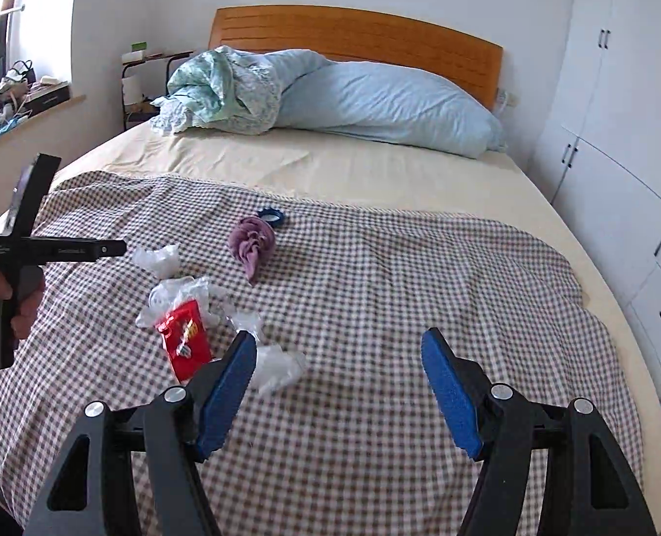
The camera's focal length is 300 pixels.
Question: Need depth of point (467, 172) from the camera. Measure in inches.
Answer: ~36 in

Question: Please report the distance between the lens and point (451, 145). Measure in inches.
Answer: ~39 in

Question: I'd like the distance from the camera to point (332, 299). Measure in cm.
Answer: ~44 cm

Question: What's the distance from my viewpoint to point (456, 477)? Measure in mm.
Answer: ~250 mm

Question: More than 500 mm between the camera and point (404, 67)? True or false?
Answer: true

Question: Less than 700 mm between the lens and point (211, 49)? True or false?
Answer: false

